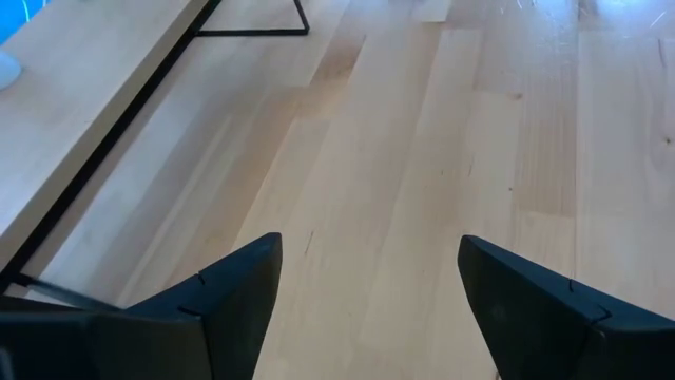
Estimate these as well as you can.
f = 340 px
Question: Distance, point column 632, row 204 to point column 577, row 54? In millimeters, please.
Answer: 174 mm

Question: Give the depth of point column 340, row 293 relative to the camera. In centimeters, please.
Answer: 27.9 cm

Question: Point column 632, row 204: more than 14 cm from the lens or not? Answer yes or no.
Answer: Yes

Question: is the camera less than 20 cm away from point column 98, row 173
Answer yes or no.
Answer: No

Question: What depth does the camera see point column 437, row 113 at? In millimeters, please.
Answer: 350 mm

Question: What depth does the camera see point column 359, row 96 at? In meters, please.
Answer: 0.387 m

